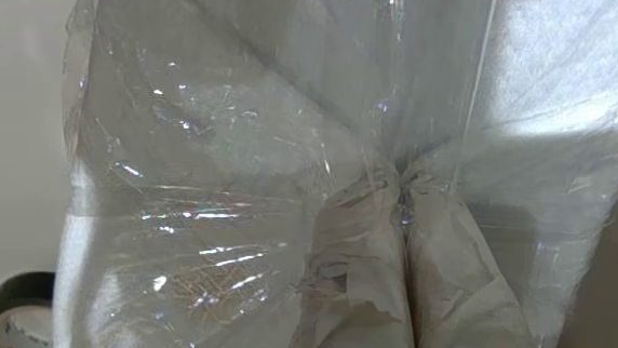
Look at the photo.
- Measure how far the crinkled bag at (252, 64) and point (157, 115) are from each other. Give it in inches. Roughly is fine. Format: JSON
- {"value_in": 1}
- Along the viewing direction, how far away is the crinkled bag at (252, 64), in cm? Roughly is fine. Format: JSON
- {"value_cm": 17}
